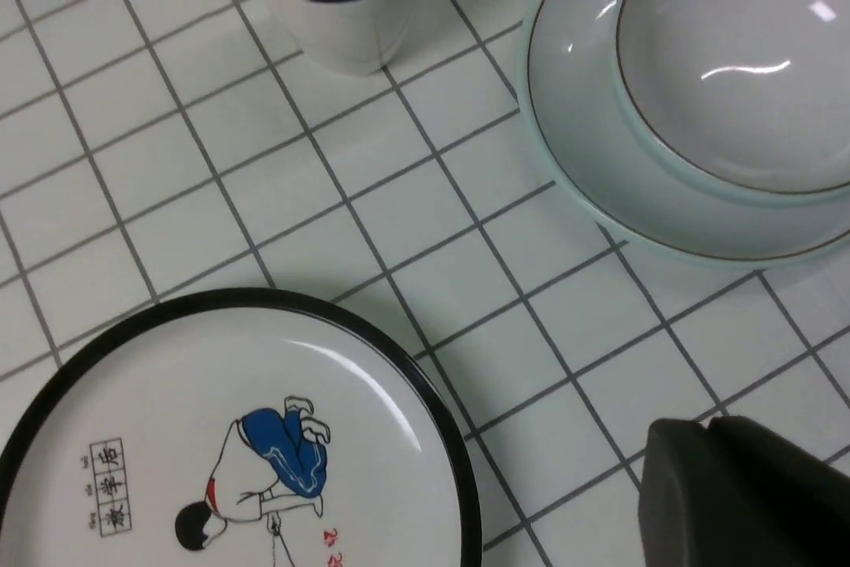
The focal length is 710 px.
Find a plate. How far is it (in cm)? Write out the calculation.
Location: (235, 439)
Edge pixels: (16, 428), (456, 428)
Apparent size = 456 − 16 = 440 px
Actual size ≈ 17.0 cm
Depth = focal length × actual size ÷ apparent size = 710 × 17.0 ÷ 440 = 27.4 cm
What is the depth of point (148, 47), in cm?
34.9
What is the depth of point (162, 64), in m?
0.346
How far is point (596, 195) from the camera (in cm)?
30.9
